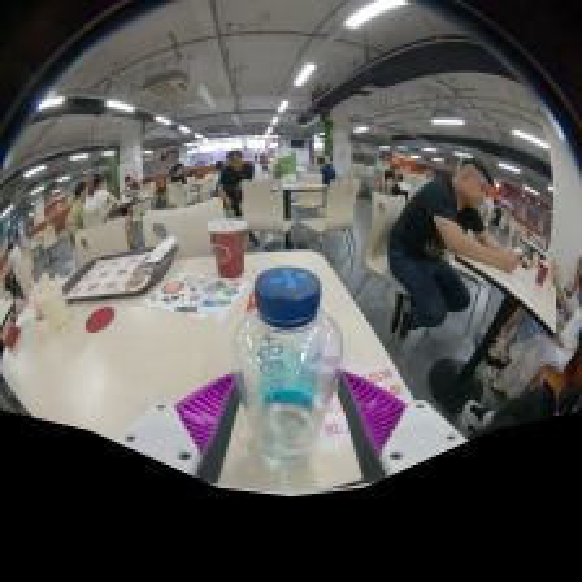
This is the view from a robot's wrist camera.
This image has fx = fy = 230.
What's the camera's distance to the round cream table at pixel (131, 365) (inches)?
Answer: ~11.2 inches
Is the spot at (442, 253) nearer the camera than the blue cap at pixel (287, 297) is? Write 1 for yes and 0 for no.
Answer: 0
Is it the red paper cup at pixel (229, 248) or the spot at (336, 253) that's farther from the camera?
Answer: the spot at (336, 253)
